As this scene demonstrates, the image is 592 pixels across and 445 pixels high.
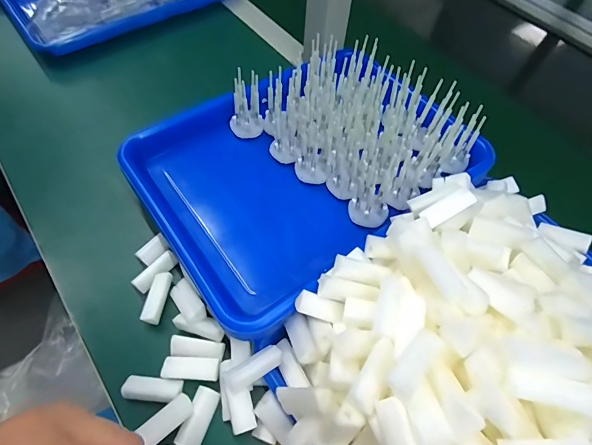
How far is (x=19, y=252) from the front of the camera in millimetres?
895

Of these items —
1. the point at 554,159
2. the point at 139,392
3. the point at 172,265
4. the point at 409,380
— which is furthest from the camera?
the point at 554,159

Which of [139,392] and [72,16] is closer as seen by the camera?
[139,392]

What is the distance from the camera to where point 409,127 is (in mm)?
419

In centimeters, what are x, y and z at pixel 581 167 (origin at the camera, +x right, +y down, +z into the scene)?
(107.3, -20.5, 140.9)

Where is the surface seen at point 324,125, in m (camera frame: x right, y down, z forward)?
(0.031, -0.108, 0.415)

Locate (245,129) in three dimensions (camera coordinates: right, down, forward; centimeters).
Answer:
(-5.6, -10.5, 42.2)

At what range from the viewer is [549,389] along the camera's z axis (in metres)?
0.222

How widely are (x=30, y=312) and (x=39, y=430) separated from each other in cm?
118.1

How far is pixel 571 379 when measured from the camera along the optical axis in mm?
222

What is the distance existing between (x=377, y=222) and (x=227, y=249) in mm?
147

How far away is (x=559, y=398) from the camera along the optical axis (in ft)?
0.720

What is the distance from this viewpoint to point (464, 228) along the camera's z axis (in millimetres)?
331

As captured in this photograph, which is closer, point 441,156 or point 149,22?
point 441,156

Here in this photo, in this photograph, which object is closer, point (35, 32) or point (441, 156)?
point (441, 156)

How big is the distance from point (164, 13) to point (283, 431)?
62.3cm

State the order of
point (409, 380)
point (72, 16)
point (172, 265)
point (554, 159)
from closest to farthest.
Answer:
point (409, 380) < point (172, 265) < point (72, 16) < point (554, 159)

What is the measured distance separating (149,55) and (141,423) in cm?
51.9

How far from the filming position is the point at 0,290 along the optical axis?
1069mm

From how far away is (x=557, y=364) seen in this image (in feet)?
0.741

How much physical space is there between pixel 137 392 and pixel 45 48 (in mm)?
490

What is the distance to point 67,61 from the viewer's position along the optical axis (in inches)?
21.40

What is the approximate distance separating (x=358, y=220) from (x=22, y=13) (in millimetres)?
617
